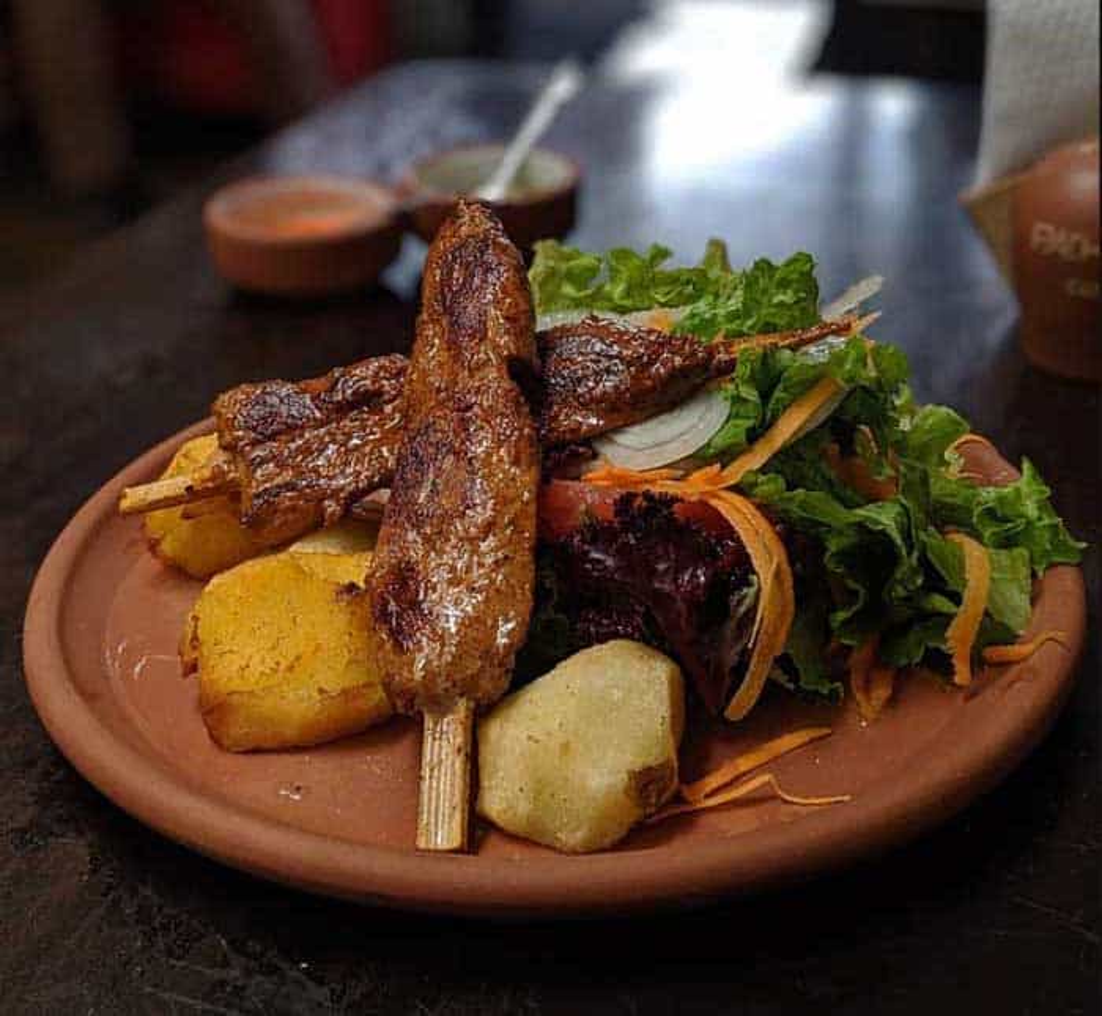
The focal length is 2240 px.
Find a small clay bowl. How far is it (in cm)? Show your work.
Location: (303, 233)
Opposite edges: (207, 235), (400, 232)
Apparent size = √((400 − 207)² + (235 − 232)²) = 193 px
True size ≈ 7.0 cm
Distance = focal length × true size / apparent size = 2240 × 7.0 / 193 = 81.2 cm
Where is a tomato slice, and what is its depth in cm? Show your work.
Location: (603, 506)
Opposite edges: (540, 504), (729, 523)
Apparent size = √((729 − 540)² + (523 − 504)²) = 190 px
True size ≈ 4.4 cm
Distance = focal length × true size / apparent size = 2240 × 4.4 / 190 = 51.9 cm
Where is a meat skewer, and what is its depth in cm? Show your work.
Location: (366, 419)
Opposite edges: (120, 501), (850, 318)
Apparent size = √((850 − 120)² + (501 − 318)²) = 753 px
True size ≈ 18.2 cm
Distance = focal length × true size / apparent size = 2240 × 18.2 / 753 = 54.1 cm
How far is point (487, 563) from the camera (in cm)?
49.8
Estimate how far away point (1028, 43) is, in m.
0.76
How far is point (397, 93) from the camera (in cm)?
106.3
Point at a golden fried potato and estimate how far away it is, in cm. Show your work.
Location: (285, 651)
Opposite edges: (254, 749), (331, 542)
Apparent size = √((331 − 254)² + (749 − 542)²) = 221 px
True size ≈ 5.0 cm
Distance = focal length × true size / apparent size = 2240 × 5.0 / 221 = 50.7 cm
